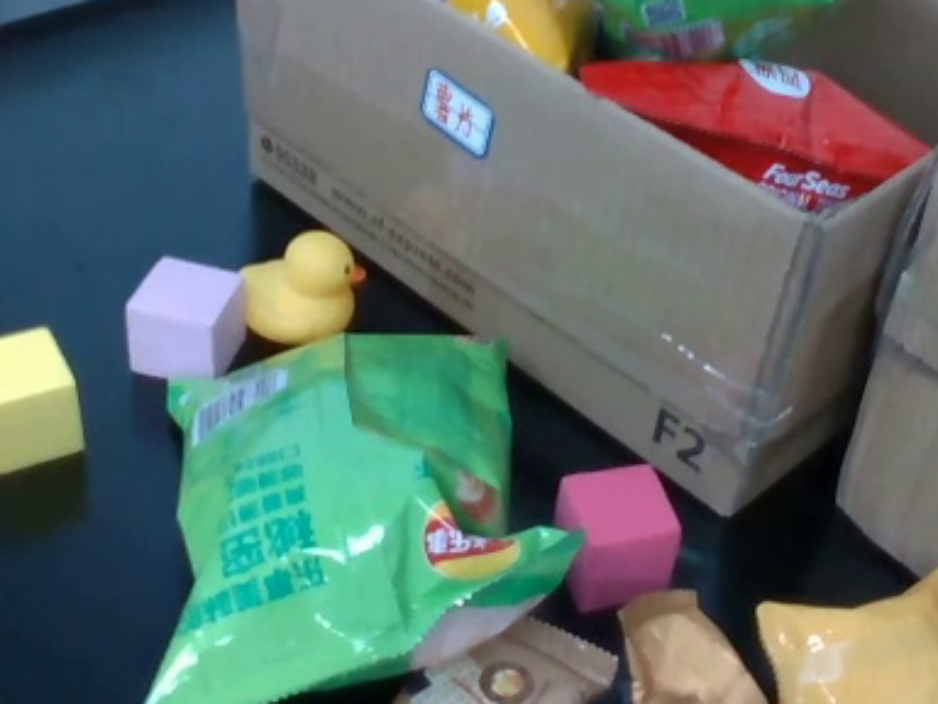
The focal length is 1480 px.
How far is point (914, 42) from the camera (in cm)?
68.0
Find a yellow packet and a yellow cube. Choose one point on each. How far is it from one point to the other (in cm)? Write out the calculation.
Yellow packet: at (900, 671), depth ~ 52.3 cm
Yellow cube: at (18, 399), depth ~ 54.7 cm
Difference in the image plane ~ 33.3 cm
Depth difference = 54.7 - 52.3 = 2.4 cm
Straight-line distance = sqrt(difference in the image plane**2 + depth difference**2) = sqrt(33.3**2 + 2.4**2) = 33.4 cm
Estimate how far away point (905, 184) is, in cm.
53.0
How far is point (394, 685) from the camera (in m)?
0.510
